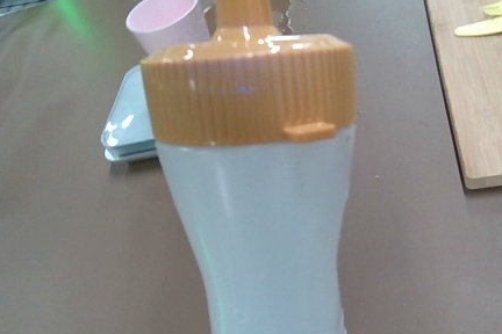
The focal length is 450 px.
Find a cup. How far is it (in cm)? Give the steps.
Position in the image: (166, 19)
Opposite edges: (129, 31), (201, 10)
Size in pixels = √((201 − 129)² + (31 − 10)²) = 75 px
Real size ≈ 7.3 cm
Depth = focal length × real size / size in pixels = 450 × 7.3 / 75 = 43.8 cm
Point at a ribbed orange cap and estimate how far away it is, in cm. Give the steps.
Position in the image: (257, 85)
Opposite edges: (157, 52), (344, 42)
Size in pixels = √((344 − 157)² + (52 − 42)²) = 187 px
Real size ≈ 4.0 cm
Depth = focal length × real size / size in pixels = 450 × 4.0 / 187 = 9.6 cm
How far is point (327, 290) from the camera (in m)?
0.112
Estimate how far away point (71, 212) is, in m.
0.506
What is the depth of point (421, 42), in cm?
50.8
